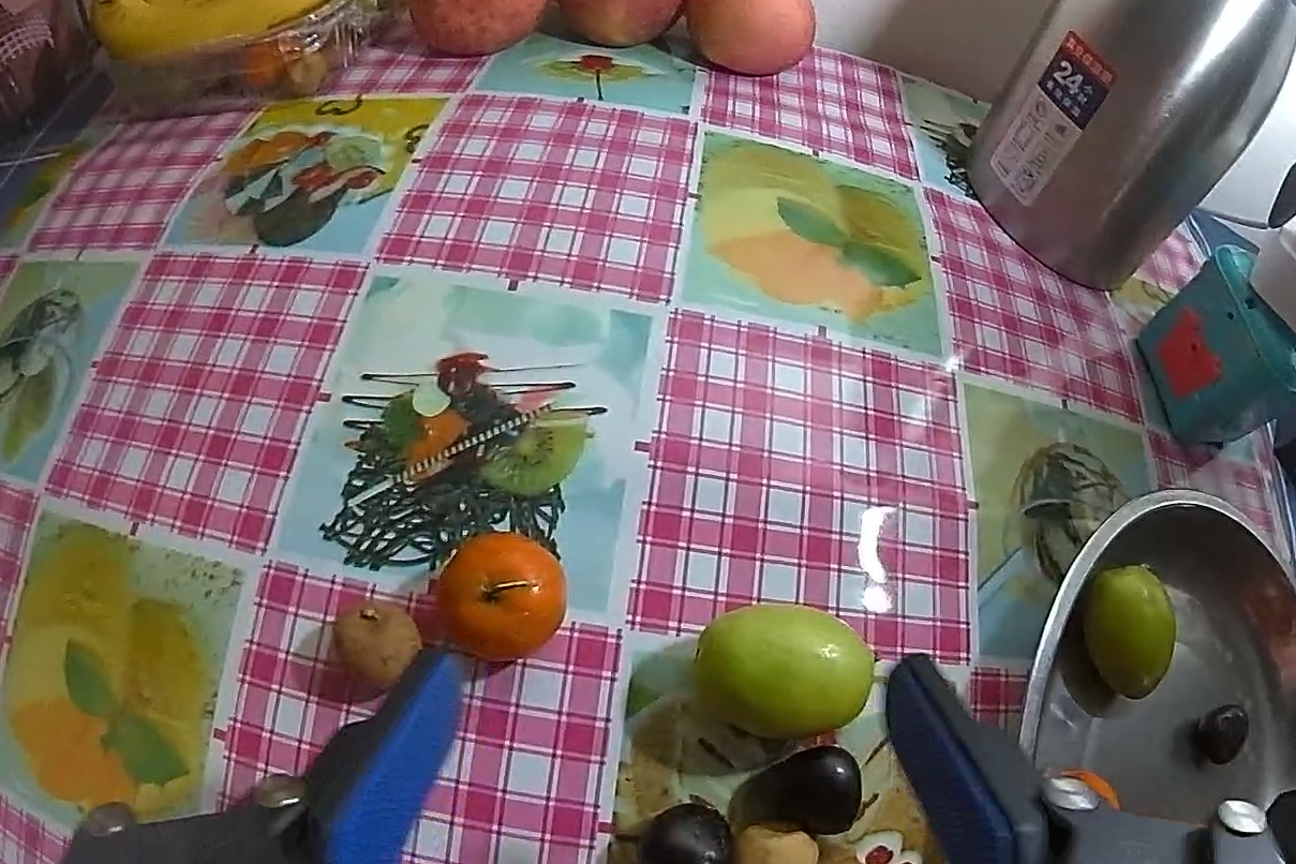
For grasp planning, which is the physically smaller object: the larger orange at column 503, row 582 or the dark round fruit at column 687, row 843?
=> The dark round fruit.
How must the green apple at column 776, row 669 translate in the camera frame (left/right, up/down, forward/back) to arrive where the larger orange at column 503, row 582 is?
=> 0.073 m left, 0.023 m up and 0.004 m forward.
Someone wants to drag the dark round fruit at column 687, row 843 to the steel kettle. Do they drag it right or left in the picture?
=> Right.
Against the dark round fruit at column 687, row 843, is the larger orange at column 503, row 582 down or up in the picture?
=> Up.
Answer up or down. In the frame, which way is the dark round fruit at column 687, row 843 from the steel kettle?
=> Down.
